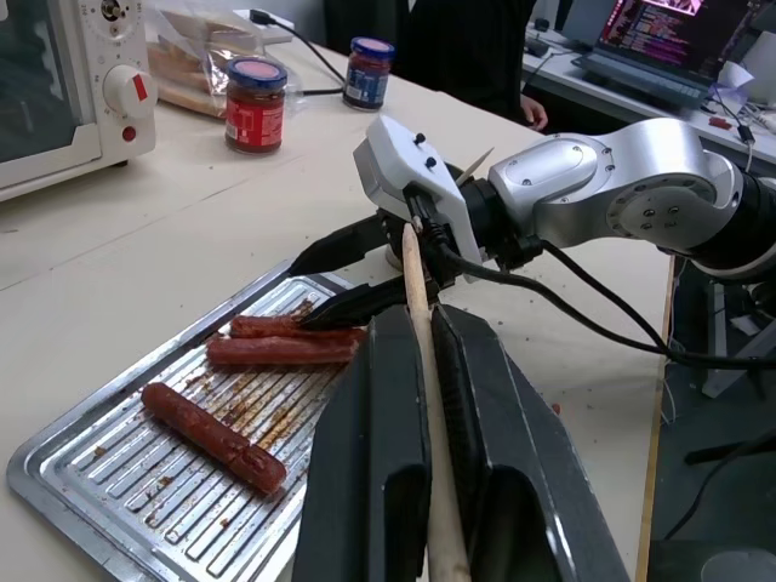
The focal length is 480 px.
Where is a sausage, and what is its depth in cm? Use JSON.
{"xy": [249, 461], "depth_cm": 23.4}
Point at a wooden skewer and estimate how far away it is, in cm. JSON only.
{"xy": [449, 564], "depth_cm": 6.3}
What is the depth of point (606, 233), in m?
0.297
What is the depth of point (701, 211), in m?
0.280
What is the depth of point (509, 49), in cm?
103.4
